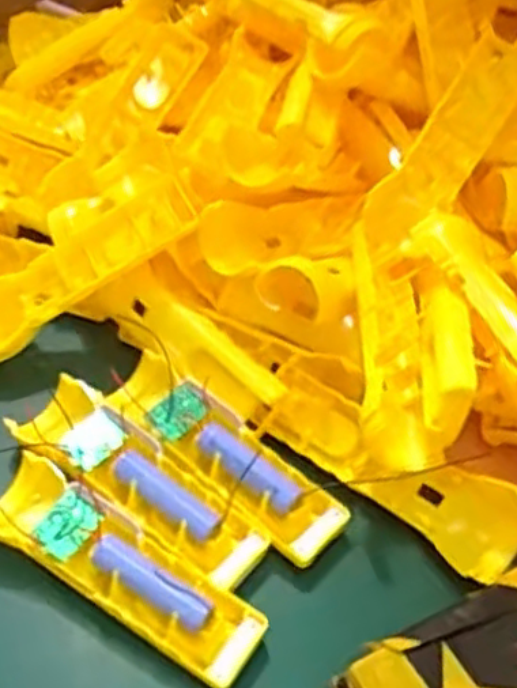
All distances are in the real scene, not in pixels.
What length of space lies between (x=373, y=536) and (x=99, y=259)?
233 millimetres

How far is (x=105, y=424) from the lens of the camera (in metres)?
0.48

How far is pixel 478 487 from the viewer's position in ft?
1.53

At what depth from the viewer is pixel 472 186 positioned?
574mm

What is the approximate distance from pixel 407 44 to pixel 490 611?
0.40 metres

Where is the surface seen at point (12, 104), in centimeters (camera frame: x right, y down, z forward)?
(-19.6, -19.1, 65.0)

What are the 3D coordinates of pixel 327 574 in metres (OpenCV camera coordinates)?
(0.035, 0.123, 0.452)

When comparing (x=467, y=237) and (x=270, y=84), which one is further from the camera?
(x=270, y=84)

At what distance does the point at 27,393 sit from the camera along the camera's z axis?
51.5cm

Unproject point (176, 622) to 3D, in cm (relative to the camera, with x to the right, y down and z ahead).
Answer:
(-4.0, 13.3, 39.9)

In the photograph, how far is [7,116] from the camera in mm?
634

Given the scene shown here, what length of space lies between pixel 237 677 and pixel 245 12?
1.539 feet

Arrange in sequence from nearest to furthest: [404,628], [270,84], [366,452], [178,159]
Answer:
1. [404,628]
2. [366,452]
3. [178,159]
4. [270,84]

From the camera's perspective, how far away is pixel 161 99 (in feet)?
2.02

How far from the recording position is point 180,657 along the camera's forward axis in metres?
0.40

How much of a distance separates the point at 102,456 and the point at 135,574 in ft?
0.28

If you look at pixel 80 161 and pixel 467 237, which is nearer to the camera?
pixel 467 237

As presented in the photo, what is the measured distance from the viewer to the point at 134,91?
615mm

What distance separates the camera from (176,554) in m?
0.43

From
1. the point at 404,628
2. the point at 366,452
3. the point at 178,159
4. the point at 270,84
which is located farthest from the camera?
the point at 270,84

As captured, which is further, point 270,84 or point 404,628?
point 270,84

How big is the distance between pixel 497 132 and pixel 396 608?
31.3 centimetres

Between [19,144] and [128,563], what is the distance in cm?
35.8
